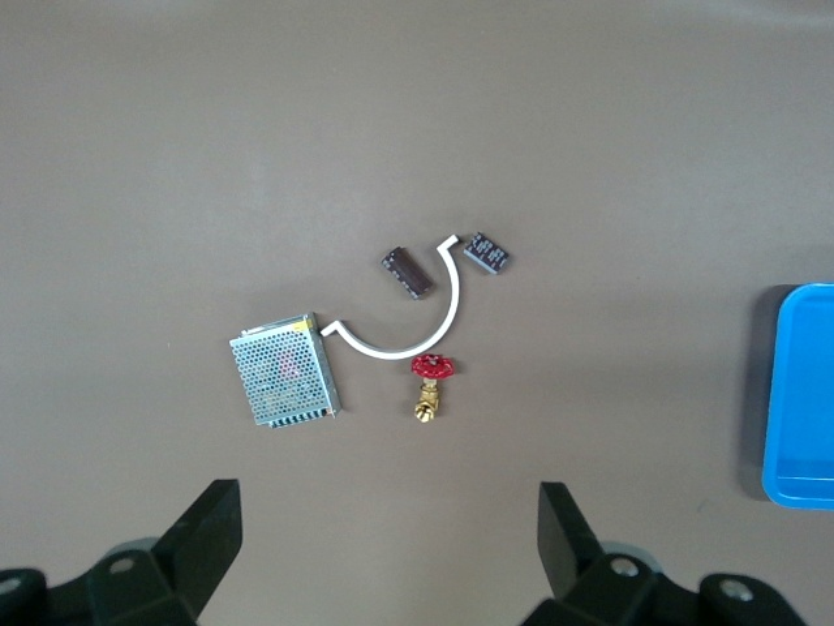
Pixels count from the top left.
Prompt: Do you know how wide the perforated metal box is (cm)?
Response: 10.4 centimeters wide.

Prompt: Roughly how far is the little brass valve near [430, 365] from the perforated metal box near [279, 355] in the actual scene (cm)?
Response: Looks like 18.0 centimeters.

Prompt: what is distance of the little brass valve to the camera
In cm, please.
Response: About 59.2 centimeters.

